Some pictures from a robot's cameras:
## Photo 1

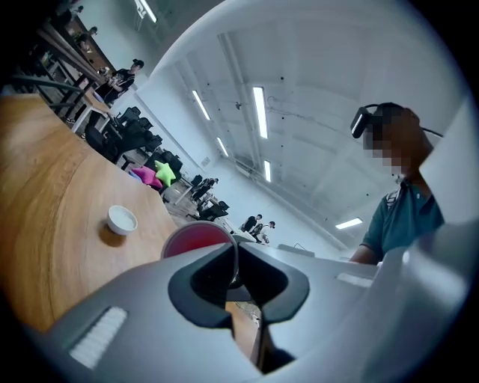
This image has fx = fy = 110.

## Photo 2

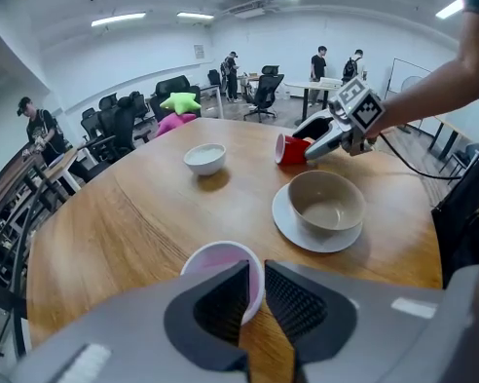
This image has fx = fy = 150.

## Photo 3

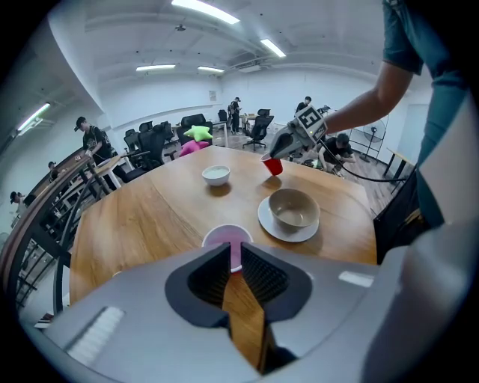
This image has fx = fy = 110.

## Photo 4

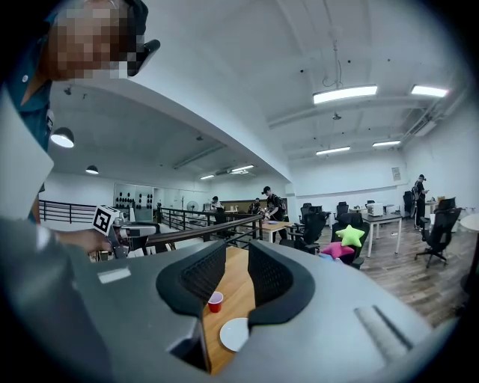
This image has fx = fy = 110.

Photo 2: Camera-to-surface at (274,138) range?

approximately 0.46 meters

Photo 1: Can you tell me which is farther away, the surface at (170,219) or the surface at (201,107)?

the surface at (201,107)

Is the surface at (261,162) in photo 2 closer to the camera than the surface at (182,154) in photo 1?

yes

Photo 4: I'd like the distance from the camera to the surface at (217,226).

approximately 1.22 meters

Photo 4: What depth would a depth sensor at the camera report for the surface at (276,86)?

approximately 1.93 meters

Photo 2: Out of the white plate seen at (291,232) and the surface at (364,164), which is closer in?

the white plate seen at (291,232)

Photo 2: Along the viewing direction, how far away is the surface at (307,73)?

approximately 3.39 meters

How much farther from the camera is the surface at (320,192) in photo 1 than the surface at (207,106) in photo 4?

2.65 meters

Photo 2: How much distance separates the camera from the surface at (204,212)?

approximately 0.27 meters

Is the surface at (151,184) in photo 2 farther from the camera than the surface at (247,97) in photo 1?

no

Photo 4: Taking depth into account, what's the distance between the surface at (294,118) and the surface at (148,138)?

approximately 4.99 meters

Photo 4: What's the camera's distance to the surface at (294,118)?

approximately 2.65 meters

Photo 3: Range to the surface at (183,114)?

approximately 4.47 meters

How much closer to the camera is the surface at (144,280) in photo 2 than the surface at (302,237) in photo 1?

3.93 meters

